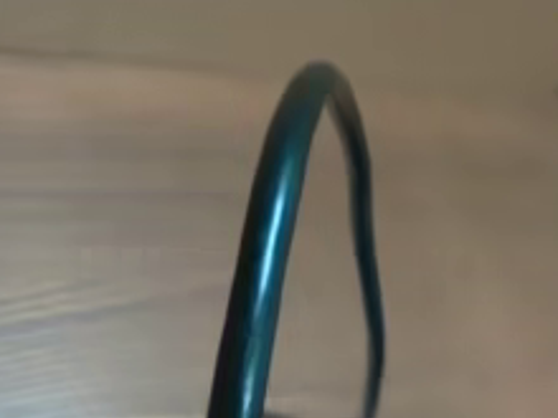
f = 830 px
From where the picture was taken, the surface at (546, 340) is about 894 millimetres away.
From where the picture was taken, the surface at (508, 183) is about 1023 millimetres away.
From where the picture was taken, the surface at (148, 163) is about 790 millimetres away.
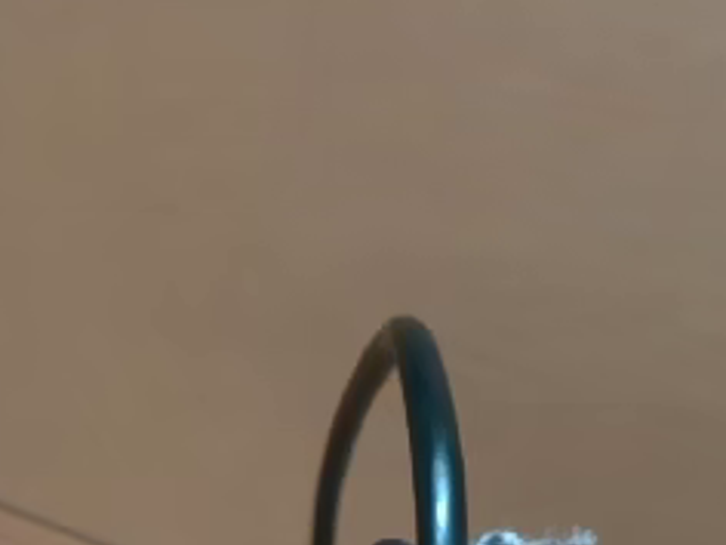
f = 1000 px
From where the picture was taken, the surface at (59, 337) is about 674 millimetres away.
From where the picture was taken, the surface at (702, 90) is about 391 millimetres away.
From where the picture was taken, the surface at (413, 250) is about 503 millimetres away.
